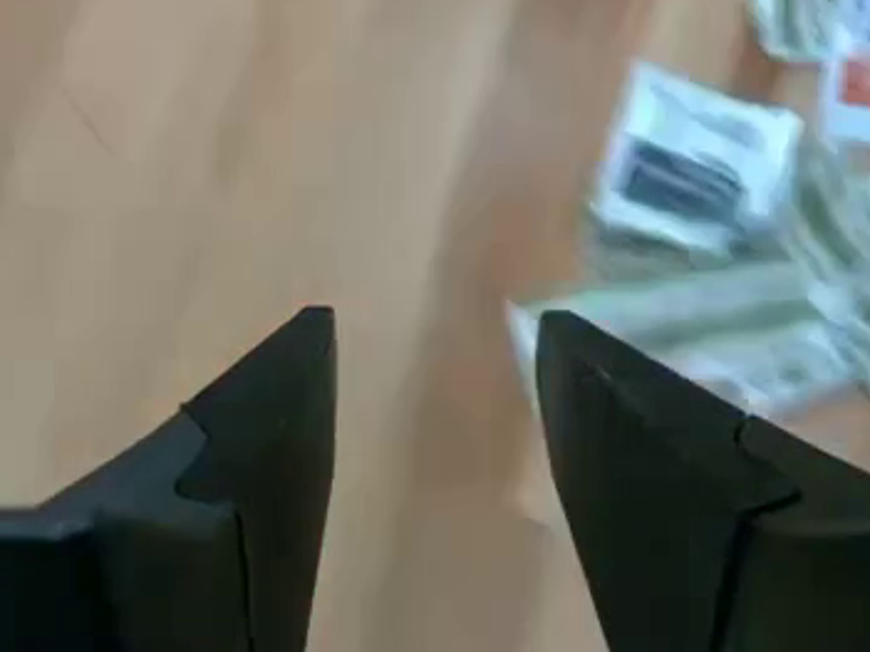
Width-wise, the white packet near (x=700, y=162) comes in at 54 mm.
